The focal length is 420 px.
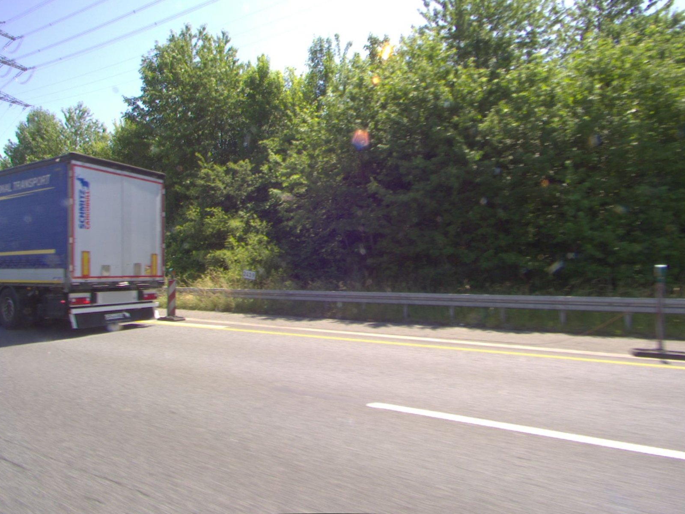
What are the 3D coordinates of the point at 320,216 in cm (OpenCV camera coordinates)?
(-90, -152, 1670)

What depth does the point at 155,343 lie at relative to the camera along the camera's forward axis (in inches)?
330

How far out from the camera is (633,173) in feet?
39.7

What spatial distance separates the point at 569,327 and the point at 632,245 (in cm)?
333

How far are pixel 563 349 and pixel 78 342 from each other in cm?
960

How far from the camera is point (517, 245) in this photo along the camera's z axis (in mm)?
14460

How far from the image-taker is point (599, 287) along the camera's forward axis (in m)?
12.9

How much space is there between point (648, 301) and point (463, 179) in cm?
591

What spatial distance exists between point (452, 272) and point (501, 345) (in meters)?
7.66

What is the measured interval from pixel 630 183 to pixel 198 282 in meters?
15.9

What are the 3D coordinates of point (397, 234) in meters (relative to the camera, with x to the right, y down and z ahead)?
(2.01, -0.77, 15.46)

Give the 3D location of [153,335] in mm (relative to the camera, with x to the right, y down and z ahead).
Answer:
(-4366, 1740, 9501)

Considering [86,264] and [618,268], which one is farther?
[618,268]

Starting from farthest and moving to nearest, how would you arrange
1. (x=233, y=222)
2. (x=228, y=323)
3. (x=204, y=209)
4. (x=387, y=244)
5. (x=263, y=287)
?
(x=204, y=209) → (x=233, y=222) → (x=263, y=287) → (x=387, y=244) → (x=228, y=323)

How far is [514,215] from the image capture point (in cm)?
1305

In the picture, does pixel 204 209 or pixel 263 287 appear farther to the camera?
pixel 204 209

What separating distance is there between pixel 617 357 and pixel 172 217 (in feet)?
33.8

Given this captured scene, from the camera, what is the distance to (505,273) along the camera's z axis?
14747 mm

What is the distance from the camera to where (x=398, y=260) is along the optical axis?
708 inches

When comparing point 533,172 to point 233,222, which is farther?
point 233,222

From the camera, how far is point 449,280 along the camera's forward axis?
1500cm

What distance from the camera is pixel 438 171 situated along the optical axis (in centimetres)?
1500

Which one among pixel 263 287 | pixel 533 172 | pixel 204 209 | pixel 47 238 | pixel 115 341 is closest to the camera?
pixel 115 341
